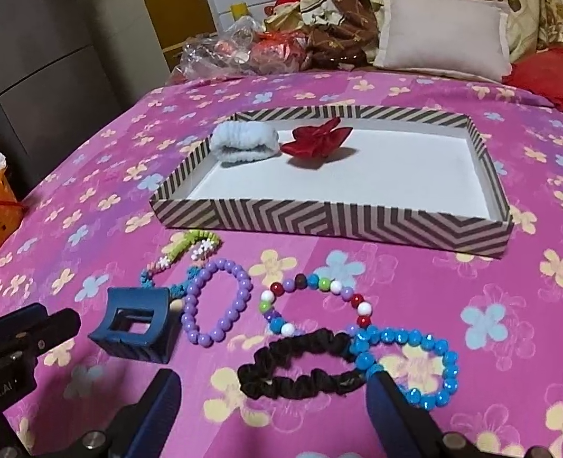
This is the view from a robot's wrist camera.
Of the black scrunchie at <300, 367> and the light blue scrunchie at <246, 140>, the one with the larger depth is the light blue scrunchie.
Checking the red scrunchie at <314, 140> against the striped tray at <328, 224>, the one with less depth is the striped tray.
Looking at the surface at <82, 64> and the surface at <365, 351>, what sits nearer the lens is the surface at <365, 351>.
